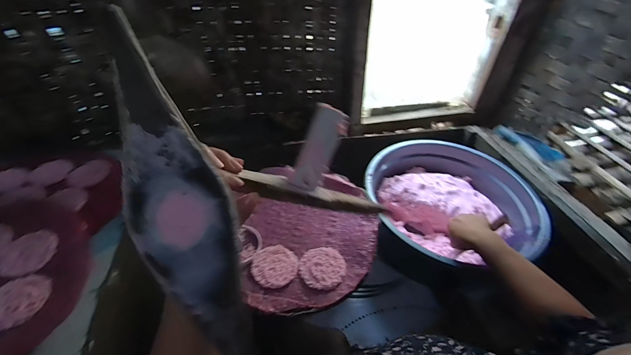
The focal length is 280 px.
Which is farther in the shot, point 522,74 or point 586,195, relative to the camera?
point 522,74

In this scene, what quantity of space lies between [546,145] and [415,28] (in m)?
0.682

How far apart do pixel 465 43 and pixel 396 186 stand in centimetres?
68.9

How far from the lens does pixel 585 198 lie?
0.795 meters

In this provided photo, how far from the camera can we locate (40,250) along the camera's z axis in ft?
1.576

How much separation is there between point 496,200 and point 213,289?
2.652 ft

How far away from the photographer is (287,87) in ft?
2.952

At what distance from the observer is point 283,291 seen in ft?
1.560

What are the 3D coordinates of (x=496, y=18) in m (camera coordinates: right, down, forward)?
(0.552, -0.485, 0.861)

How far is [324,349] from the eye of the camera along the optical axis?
0.582 meters

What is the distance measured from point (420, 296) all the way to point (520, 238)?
0.267 m

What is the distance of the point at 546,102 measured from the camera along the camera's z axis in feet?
2.793

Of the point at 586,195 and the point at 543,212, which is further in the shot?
the point at 586,195

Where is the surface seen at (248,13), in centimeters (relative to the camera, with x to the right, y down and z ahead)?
(-17.8, -43.4, 75.0)

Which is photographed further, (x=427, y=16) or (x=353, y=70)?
(x=427, y=16)

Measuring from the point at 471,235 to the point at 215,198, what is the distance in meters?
0.486

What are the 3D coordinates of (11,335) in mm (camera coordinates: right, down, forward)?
(-423, 221, 395)

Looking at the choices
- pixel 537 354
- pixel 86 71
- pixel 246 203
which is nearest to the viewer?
pixel 246 203

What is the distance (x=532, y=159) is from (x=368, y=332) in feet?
2.454

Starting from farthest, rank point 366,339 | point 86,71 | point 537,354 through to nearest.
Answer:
point 86,71 → point 366,339 → point 537,354

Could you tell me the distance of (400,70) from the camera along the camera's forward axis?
1365 mm

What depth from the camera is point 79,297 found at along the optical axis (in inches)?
17.21

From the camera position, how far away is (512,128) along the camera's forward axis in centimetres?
95.3
